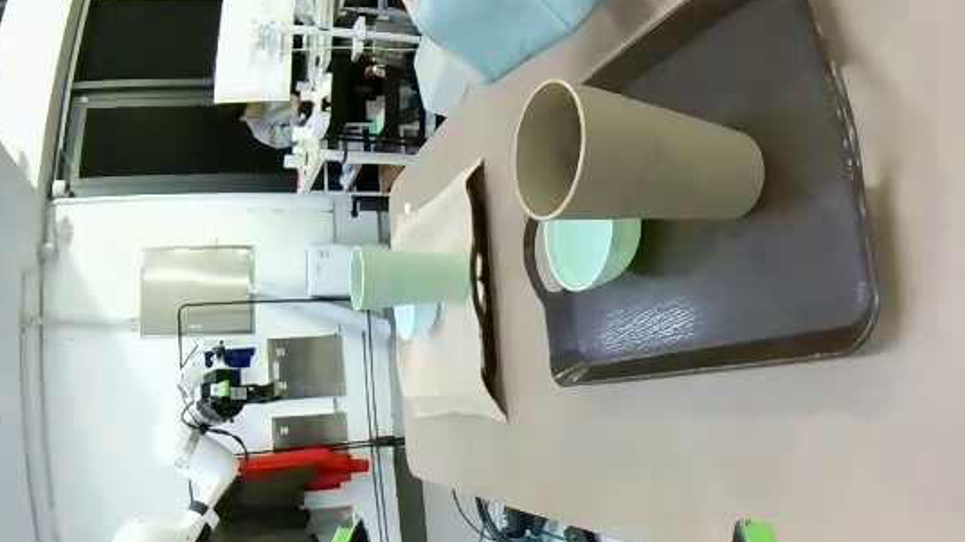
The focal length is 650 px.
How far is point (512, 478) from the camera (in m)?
0.839
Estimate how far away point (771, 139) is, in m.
0.424
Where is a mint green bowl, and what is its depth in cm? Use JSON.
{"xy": [589, 249], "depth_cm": 54.8}
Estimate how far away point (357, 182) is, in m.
3.649
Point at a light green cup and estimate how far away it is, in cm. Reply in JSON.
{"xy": [387, 276], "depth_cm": 85.2}
